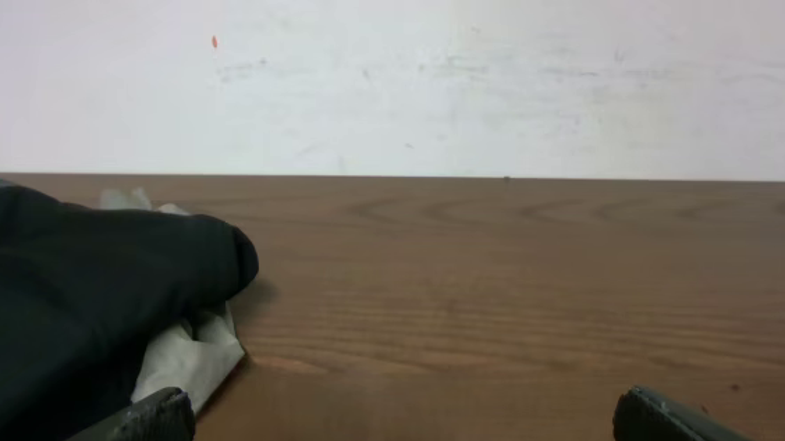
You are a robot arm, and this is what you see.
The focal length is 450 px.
sideways alignment to the cloth seen at (195, 354) - Left: 124 mm.
L/R offset from the jaws to the garment seen at (84, 277) - Left: 179 mm.
remaining stroke from the jaw tips to the garment seen at (84, 277) - 145 mm.
axial distance tip to the cloth seen at (195, 354) - 141 mm.
